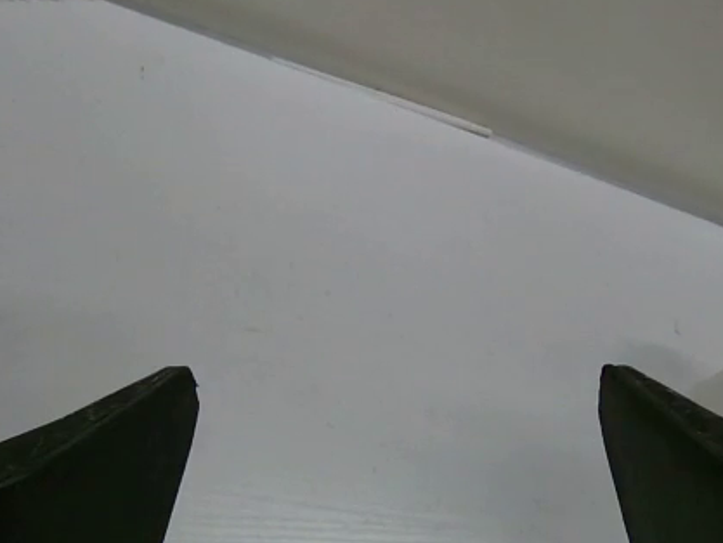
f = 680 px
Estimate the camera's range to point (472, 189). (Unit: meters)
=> 0.641 meters
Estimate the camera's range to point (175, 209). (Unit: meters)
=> 0.492 meters
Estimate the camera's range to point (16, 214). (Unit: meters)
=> 0.442 meters
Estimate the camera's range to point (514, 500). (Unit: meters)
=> 0.475 meters
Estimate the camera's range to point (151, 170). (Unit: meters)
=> 0.501 meters
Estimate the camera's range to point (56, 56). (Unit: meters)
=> 0.523 meters
